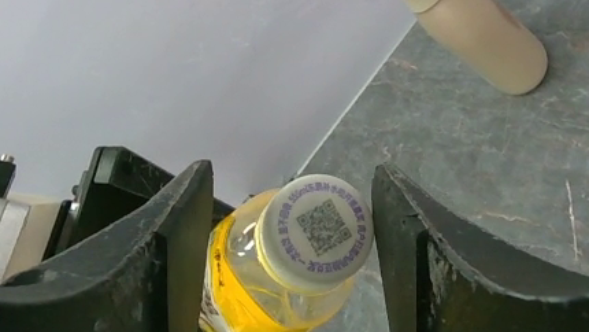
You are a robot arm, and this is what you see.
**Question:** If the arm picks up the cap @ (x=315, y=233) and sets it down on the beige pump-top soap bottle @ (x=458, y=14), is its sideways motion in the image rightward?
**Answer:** yes

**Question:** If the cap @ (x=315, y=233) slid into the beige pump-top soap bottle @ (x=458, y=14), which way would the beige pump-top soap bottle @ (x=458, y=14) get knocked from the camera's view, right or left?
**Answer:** right

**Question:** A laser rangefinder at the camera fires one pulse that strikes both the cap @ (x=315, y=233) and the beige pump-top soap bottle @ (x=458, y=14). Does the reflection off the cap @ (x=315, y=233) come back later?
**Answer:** no

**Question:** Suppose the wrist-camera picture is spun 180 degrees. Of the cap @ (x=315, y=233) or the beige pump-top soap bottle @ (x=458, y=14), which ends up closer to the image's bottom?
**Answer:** the beige pump-top soap bottle

